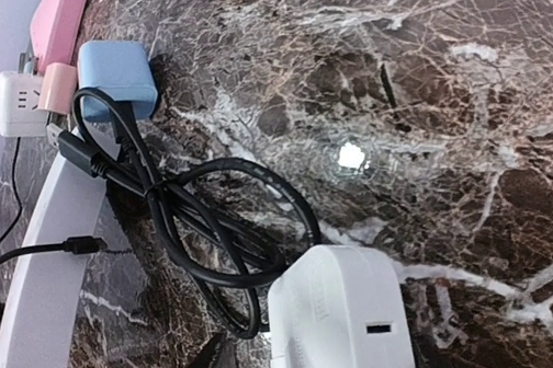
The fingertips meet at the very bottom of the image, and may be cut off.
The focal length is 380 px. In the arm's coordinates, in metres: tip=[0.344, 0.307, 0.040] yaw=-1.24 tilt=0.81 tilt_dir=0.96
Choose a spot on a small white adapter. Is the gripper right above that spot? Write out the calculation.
Small white adapter: pixel (342, 366)
Where the gripper would land: (320, 352)
Offset right in the picture ≈ 0.009 m
Offset up in the picture ≈ -0.001 m
Picture right, in the arm's axes = (cos(yaw), sin(yaw)) = (cos(-1.24), sin(-1.24)) = (0.325, -0.946)
Picture up, in the arm's axes = (-sin(yaw), cos(yaw)) = (0.946, 0.325)
Move = offset right * picture right + offset up * picture up = 0.009 * (0.325, -0.946) + (-0.001) * (0.946, 0.325) = (0.002, -0.009) m
Target = tip + move = (0.344, 0.307) + (0.002, -0.009) = (0.346, 0.298) m
Length of the move = sqrt(0.002^2 + (-0.009)^2) = 0.009 m
Lined up (within 0.02 m)? 0.009 < 0.02, so yes
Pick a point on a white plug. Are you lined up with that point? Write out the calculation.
White plug: pixel (20, 119)
Where the gripper would land: (320, 352)
Offset right in the picture ≈ -0.322 m
Offset up in the picture ≈ 0.123 m
Picture right, in the arm's axes = (cos(yaw), sin(yaw)) = (cos(-1.24), sin(-1.24)) = (0.325, -0.946)
Picture up, in the arm's axes = (-sin(yaw), cos(yaw)) = (0.946, 0.325)
Move = offset right * picture right + offset up * picture up = -0.322 * (0.325, -0.946) + 0.123 * (0.946, 0.325) = (0.012, 0.345) m
Target = tip + move = (0.344, 0.307) + (0.012, 0.345) = (0.356, 0.652) m
Length of the move = sqrt(0.012^2 + 0.345^2) = 0.345 m
Lined up (within 0.02 m)? 0.345 >= 0.02, so no
